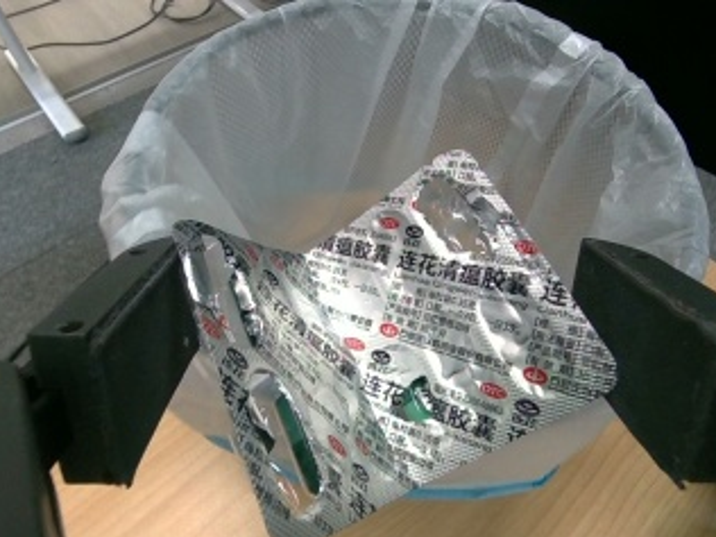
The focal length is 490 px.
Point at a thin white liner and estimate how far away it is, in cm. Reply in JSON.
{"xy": [347, 125], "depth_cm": 31.1}
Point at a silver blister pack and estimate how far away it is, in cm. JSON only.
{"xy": [404, 350], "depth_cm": 8.9}
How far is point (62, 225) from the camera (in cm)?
127.3
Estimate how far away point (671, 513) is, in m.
0.380
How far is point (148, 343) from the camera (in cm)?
8.4
